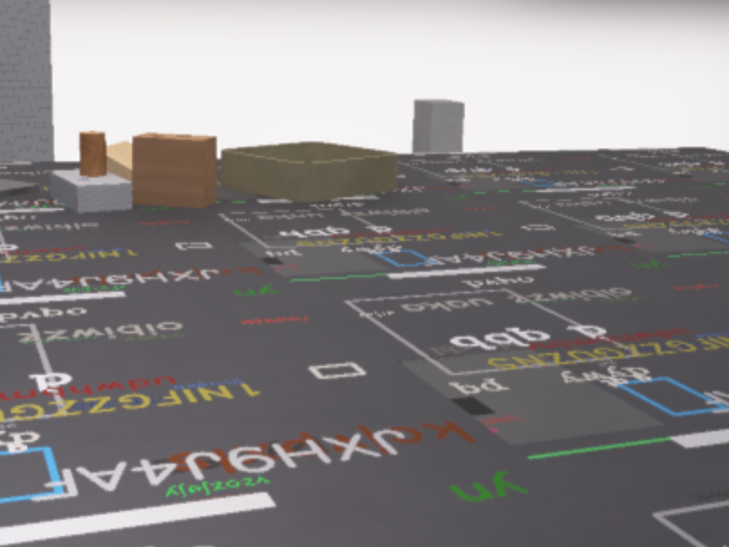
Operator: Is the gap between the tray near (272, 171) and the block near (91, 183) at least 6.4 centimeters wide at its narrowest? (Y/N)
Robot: Y.
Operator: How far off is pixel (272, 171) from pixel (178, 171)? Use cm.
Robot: 10.0 centimeters.
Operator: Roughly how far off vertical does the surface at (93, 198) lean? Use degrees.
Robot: 0 deg.
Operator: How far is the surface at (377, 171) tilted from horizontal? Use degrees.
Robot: 90 deg.
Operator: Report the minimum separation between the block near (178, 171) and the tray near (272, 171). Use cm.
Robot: 5.7 centimeters.
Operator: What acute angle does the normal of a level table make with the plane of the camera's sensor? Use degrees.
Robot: 14 deg.
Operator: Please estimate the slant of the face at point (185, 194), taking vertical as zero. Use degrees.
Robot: 0 deg.
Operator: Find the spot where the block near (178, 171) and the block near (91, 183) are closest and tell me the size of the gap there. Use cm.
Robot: 0.9 centimeters.
